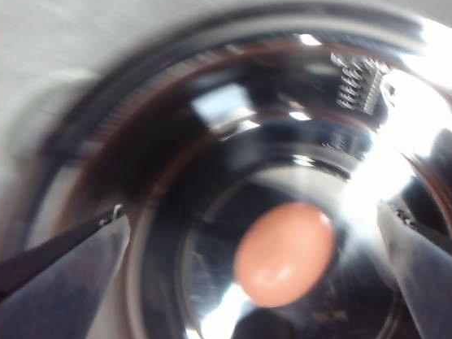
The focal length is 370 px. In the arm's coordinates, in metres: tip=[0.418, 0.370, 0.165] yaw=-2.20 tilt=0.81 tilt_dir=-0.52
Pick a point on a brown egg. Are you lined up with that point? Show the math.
Brown egg: at (284, 252)
Going straight down, the gripper lands at: (267, 242)
Offset right in the image ≈ 0.007 m
Offset up in the image ≈ -0.005 m
Image right, in the arm's axes = (cos(yaw), sin(yaw)) = (cos(-2.20), sin(-2.20)) = (-0.589, -0.808)
Image up, in the arm's axes = (-sin(yaw), cos(yaw)) = (0.808, -0.589)
Move = offset right × image right + offset up × image up = 0.007 × (-0.589, -0.808) + (-0.005) × (0.808, -0.589) = (-0.008, -0.003) m
New position = tip + move = (0.418, 0.370) + (-0.008, -0.003) = (0.410, 0.367) m
Length of the move = √((-0.008)² + (-0.003)²) = 0.009 m
Lined up (within 0.02 m)? 0.009 < 0.02, so yes
